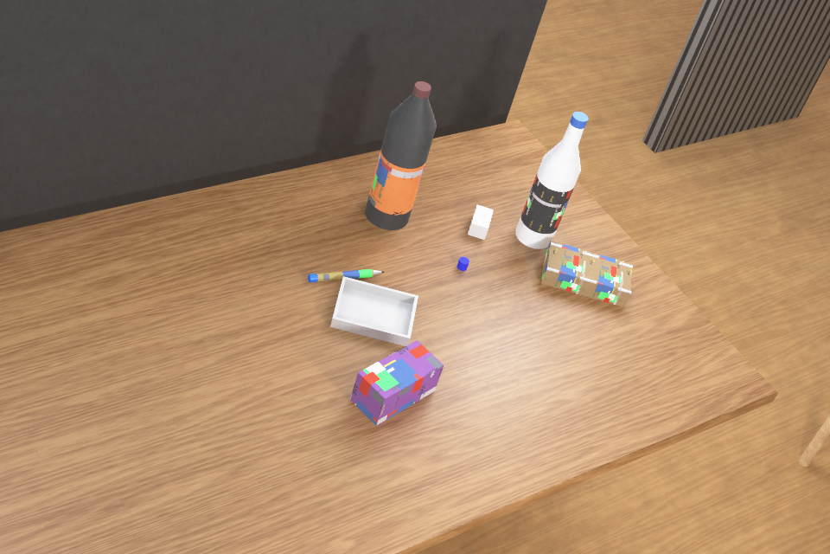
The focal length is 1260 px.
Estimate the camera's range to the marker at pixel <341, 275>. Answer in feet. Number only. 7.6
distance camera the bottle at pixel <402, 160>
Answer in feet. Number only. 7.6
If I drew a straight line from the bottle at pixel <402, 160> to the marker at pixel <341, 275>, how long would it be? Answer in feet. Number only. 0.8
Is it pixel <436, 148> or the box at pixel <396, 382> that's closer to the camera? box at pixel <396, 382>
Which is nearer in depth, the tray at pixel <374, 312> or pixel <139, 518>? pixel <139, 518>
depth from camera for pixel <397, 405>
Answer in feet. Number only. 6.9
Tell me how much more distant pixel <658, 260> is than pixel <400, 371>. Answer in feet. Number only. 4.8
